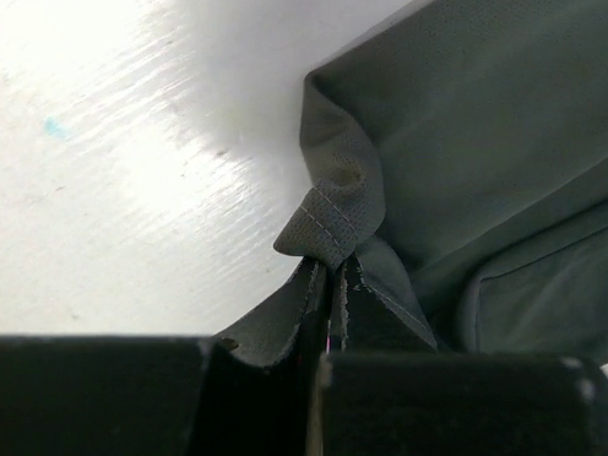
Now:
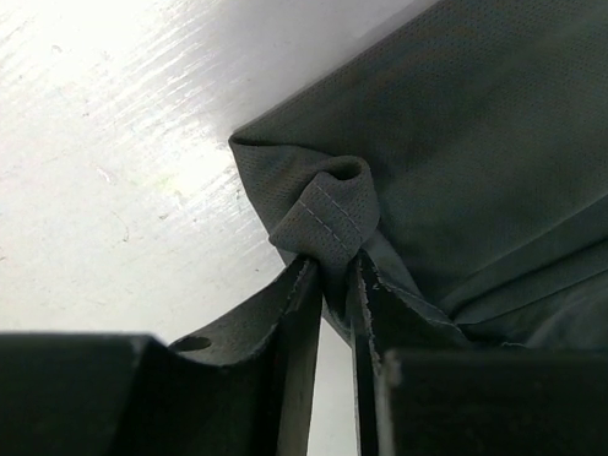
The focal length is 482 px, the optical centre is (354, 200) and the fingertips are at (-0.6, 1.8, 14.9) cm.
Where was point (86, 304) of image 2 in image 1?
[132, 243]
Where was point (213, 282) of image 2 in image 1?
[258, 225]
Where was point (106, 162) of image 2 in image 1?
[178, 92]
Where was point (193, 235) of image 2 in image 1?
[246, 174]
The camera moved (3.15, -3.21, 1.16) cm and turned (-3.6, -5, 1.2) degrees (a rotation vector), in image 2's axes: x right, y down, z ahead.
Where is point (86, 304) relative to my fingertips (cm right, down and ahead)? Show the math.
In image 1: (132, 243)
Lens distortion: small
With the camera's turn undone = (132, 243) rotated by (3.6, 5, -1.2) degrees = (182, 216)
Parallax in x = 182 - 86 = 96 px
Pixels from centre = 182 - 354 = -172 px
Depth = (focal length × move right - pixels from centre × move ahead) / parallax = (482 × 3.15 - (-172) × 1.16) / 96 = (1518.3 - (-199.52)) / 96 = 1717.82 / 96 = 17.9 cm
Right of the camera ≈ -10.1 cm
Down from the camera ≈ 3.9 cm
Offset = (right, down, depth) - fingertips = (-10.1, 3.9, 17.9) - (-0.6, 1.8, 14.9) = (-9.5, 2.1, 3.0) cm
Would the fingertips close on that exact spot? no
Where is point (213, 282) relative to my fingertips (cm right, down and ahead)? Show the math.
In image 1: (258, 225)
Lens distortion: small
With the camera's turn undone = (258, 225) rotated by (3.6, 5, -1.2) degrees = (301, 196)
Parallax in x = 301 - 213 = 88 px
Pixels from centre = 301 - 354 = -53 px
Depth = (focal length × move right - pixels from centre × move ahead) / parallax = (482 × 3.15 - (-53) × 1.16) / 88 = (1518.3 - (-61.48)) / 88 = 1579.78 / 88 = 18.0 cm
Right of the camera = (x - centre x) × depth / focal length = (213 - 354) × 18.0 / 482 = -5.3 cm
Down from the camera = (y - centre y) × depth / focal length = (282 - 200) × 18.0 / 482 = 3.1 cm
Offset = (right, down, depth) - fingertips = (-5.3, 3.1, 18.0) - (-0.6, 1.8, 14.9) = (-4.7, 1.3, 3.1) cm
Would the fingertips close on that exact spot? no
